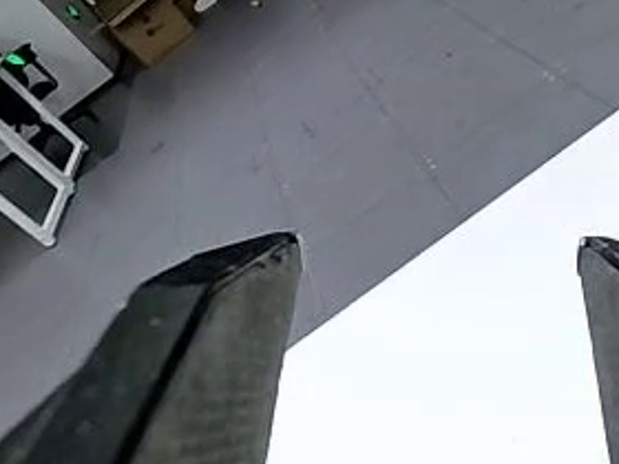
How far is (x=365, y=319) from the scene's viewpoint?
18.45 inches

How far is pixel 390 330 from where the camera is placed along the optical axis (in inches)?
17.55

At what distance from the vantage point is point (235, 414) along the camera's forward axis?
0.267ft

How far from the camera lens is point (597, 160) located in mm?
423

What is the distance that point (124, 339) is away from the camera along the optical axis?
0.240ft

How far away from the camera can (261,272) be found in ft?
0.30
